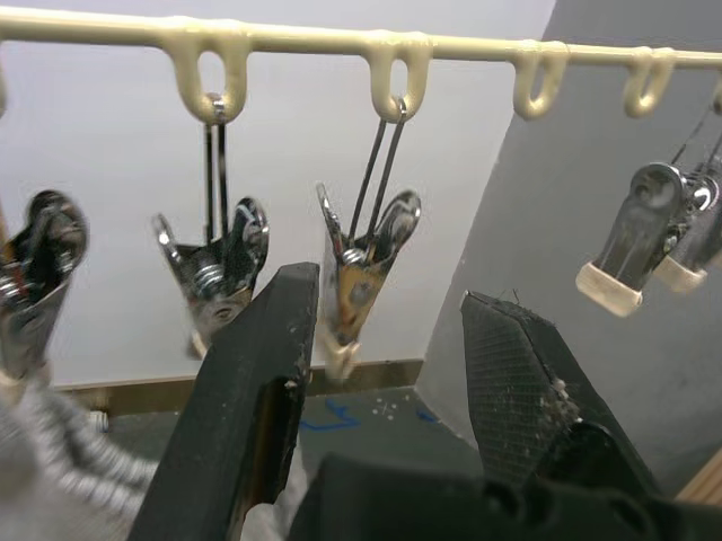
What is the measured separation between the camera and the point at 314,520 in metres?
0.049

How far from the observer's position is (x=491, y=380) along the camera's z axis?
0.282ft

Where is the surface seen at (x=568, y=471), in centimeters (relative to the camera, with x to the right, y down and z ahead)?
(3.2, 3.1, 6.7)

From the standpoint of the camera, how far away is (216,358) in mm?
69

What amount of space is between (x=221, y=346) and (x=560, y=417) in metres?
0.053

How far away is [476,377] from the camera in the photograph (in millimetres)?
92

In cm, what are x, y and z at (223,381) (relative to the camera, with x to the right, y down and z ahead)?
(-2.0, 1.6, 6.5)

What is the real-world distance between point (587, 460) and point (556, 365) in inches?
0.59

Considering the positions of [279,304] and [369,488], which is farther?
[279,304]

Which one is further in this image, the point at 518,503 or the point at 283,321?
the point at 283,321

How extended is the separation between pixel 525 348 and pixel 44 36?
0.352ft

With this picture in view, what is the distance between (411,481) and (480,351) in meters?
0.046

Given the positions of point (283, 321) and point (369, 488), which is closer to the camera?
point (369, 488)

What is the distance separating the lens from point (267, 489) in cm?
7.0

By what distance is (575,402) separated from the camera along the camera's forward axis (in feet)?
0.218

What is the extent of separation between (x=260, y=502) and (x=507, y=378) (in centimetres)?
4.7

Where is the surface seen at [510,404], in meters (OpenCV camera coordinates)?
(0.026, 0.024, 0.078)

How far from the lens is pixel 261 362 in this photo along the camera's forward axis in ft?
0.222

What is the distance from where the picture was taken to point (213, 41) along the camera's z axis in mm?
114

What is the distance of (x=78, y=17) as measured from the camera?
0.102m
